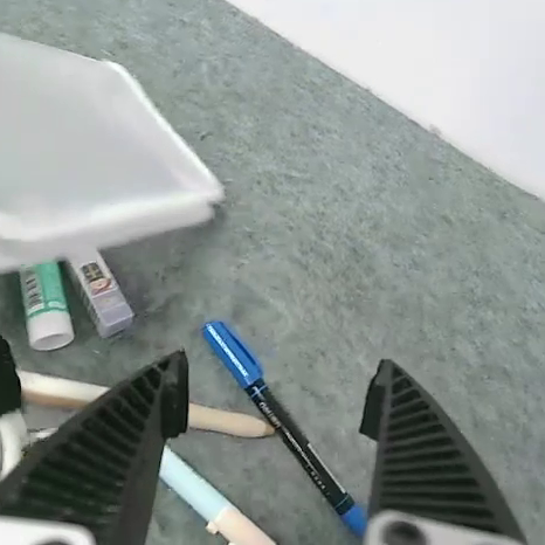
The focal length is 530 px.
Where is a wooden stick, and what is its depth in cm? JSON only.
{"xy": [225, 420], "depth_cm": 26.1}
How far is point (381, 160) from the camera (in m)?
0.42
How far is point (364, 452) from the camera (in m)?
0.28
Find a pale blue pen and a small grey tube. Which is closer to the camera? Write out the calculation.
Pale blue pen: pixel (202, 505), depth ≈ 23.7 cm
Small grey tube: pixel (101, 292), depth ≈ 27.1 cm
Comparison: 23.7 < 27.1
Answer: pale blue pen
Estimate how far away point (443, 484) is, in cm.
8.6
